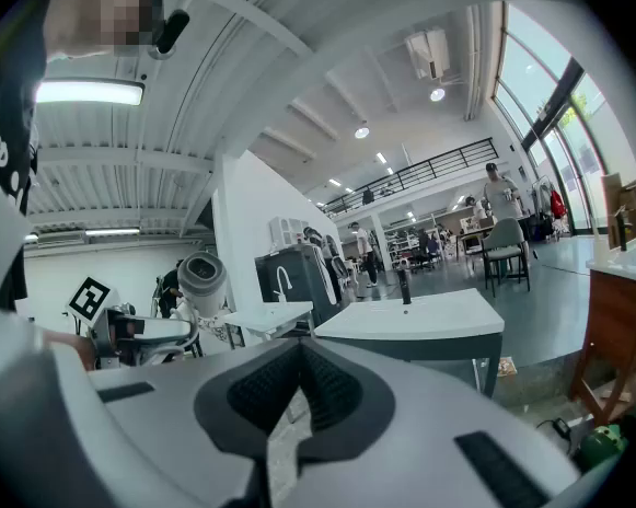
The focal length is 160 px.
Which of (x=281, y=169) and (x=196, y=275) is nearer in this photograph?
(x=196, y=275)

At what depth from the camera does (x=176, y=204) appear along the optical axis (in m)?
2.56

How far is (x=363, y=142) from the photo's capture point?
6.06m

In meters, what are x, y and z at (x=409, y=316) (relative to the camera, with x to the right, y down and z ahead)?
(0.374, 0.251, 0.602)

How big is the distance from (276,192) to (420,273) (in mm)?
4007

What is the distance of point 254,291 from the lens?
1620mm

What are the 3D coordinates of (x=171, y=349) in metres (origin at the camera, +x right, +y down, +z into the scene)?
(-0.203, 0.134, 0.160)

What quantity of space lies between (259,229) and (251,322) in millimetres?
2190

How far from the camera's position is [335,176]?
7806 mm

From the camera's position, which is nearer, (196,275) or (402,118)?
(196,275)

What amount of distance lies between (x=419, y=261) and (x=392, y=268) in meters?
1.62

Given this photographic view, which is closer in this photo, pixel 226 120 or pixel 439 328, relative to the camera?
pixel 439 328

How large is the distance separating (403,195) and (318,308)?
5.52 metres

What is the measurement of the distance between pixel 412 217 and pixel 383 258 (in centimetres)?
228.2

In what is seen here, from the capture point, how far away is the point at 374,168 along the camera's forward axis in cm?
751.3

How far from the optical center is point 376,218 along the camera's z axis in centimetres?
611.6

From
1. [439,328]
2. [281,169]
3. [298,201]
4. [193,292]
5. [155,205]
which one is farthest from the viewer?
[281,169]

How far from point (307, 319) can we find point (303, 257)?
26.76 inches

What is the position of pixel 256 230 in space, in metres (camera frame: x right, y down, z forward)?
(-1.091, -0.426, 2.818)

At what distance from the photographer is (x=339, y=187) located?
8.27 meters

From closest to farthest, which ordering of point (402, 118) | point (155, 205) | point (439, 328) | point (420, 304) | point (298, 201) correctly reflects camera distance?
point (439, 328) → point (420, 304) → point (155, 205) → point (298, 201) → point (402, 118)

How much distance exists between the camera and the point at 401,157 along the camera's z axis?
263.38 inches

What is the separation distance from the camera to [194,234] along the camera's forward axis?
12.431ft
